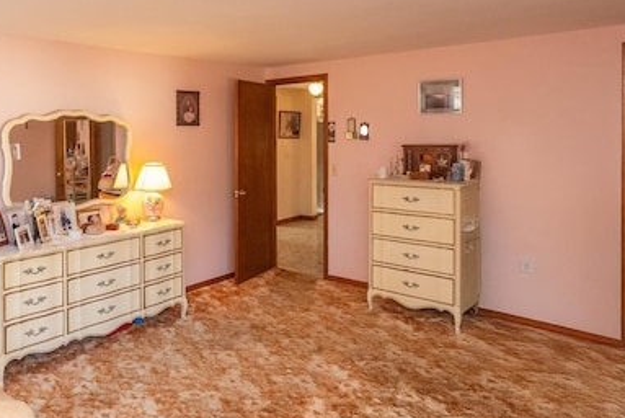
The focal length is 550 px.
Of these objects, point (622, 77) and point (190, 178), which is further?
point (190, 178)

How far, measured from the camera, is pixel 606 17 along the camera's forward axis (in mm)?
3509

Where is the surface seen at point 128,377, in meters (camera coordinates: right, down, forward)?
(-1.11, 1.01, 3.26)

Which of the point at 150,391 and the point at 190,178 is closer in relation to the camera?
the point at 150,391

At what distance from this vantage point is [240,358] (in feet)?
11.8

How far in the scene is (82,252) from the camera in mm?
3592

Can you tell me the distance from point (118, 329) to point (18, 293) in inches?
34.1

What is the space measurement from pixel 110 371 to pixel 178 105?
95.2 inches

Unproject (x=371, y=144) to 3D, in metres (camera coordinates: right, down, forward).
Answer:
(0.53, -0.58, 5.03)

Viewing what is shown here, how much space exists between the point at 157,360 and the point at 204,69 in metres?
2.73

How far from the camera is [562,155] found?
4.06 meters

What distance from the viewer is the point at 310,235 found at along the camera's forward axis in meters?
7.86

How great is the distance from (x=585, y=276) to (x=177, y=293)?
9.97 feet

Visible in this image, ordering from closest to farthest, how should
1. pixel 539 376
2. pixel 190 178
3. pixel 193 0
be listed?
pixel 193 0 → pixel 539 376 → pixel 190 178

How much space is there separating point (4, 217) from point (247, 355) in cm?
183

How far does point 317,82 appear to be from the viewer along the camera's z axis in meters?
5.38

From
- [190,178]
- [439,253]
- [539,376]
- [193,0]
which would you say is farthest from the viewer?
[190,178]

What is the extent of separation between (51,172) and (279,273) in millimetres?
2576

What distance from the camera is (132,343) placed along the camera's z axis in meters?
3.81

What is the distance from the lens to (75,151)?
4.02 m

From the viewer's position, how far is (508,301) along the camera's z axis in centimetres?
440

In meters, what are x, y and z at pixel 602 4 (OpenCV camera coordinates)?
(1.62, -1.14, 3.16)
